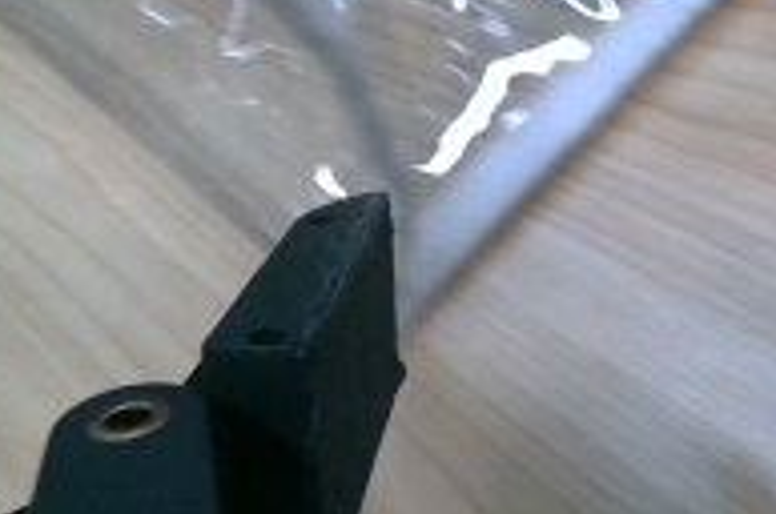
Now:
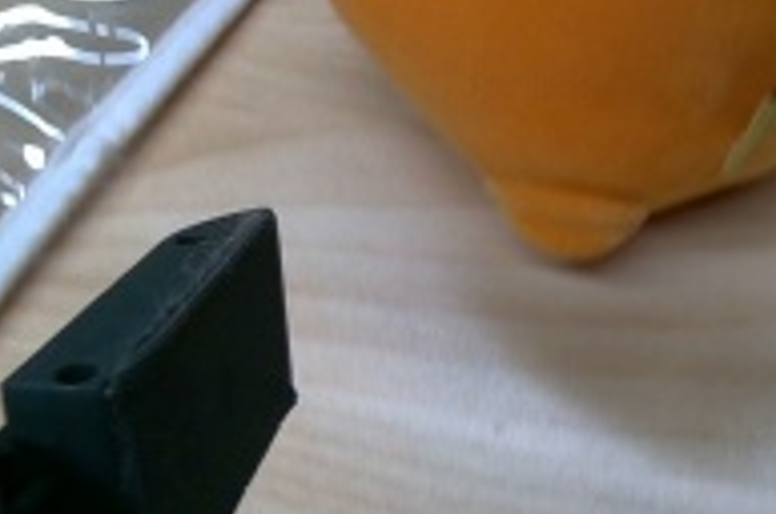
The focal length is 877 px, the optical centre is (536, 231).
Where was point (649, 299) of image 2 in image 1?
out of view
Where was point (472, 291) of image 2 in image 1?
out of view
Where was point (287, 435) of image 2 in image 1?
out of view
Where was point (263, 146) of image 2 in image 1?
out of view
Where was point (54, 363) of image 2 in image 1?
on the gripper
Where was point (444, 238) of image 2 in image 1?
out of view
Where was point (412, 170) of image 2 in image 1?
out of view
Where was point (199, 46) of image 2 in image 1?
out of view
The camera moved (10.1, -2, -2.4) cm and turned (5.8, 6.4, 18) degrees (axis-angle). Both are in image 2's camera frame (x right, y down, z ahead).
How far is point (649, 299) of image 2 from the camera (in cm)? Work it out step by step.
In image 1: out of view, so can't triangulate
Estimated depth ≈ 16.1 cm
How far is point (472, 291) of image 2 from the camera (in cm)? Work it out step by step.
In image 1: out of view, so can't triangulate
Estimated depth ≈ 16.8 cm
